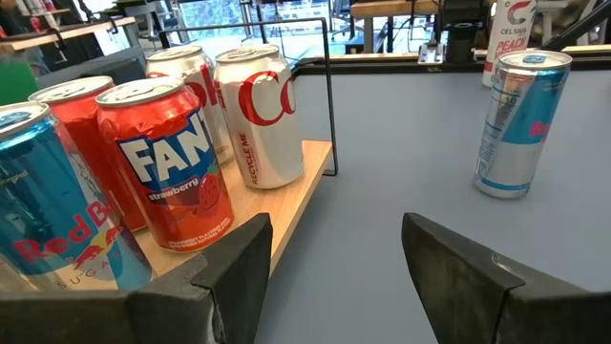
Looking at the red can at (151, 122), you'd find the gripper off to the right in this shot.
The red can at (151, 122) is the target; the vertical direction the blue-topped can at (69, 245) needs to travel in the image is up.
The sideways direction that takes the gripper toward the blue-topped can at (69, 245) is left.
